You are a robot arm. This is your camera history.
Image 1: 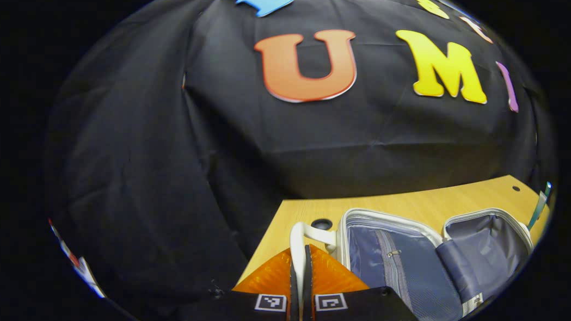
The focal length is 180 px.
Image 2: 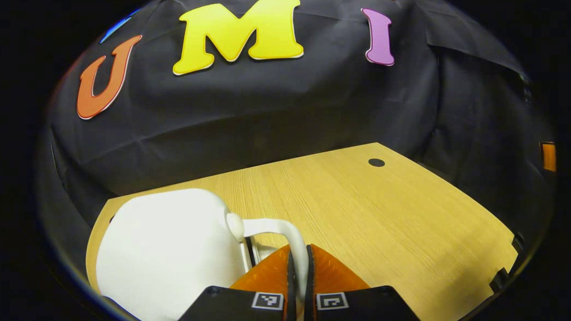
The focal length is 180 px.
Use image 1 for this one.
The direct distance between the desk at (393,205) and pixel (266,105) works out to 0.486 m.
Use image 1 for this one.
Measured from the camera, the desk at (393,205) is 0.398 m away.
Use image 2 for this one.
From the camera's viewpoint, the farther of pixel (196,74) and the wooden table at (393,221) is pixel (196,74).
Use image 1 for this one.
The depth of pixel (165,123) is 0.439 m.
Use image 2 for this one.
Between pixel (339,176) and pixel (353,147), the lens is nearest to pixel (339,176).
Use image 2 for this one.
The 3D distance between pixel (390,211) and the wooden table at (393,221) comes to 0.034 m.
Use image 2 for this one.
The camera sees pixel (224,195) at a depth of 0.411 m.
